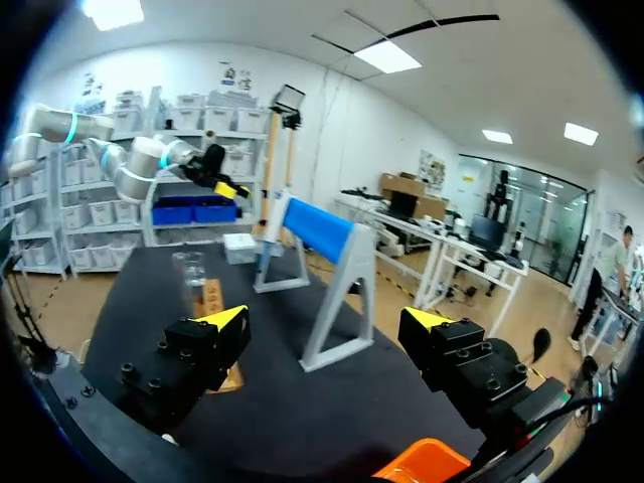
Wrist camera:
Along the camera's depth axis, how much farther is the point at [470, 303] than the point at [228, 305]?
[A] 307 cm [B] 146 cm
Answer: B
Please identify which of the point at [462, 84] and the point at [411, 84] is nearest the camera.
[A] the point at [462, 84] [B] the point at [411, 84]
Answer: A
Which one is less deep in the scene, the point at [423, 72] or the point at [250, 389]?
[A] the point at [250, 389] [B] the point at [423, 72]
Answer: A
